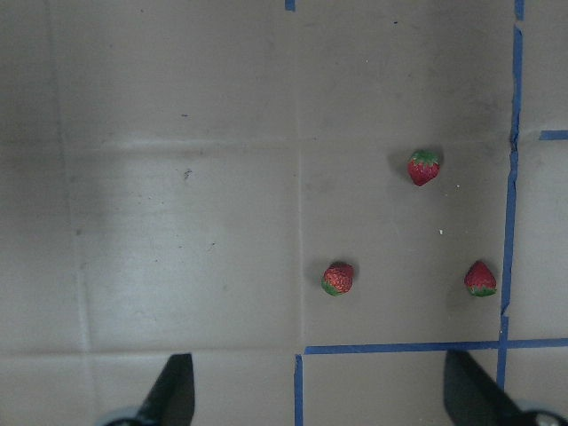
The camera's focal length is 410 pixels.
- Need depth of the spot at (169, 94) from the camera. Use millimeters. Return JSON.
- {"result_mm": 418}
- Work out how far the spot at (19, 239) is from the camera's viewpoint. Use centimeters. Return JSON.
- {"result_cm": 43.9}
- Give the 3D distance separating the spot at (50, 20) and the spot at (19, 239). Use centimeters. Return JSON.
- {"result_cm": 22.7}
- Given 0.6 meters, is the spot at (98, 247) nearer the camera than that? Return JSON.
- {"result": true}
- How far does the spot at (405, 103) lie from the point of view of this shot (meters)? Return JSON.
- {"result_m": 0.420}
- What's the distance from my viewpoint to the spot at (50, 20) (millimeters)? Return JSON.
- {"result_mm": 408}
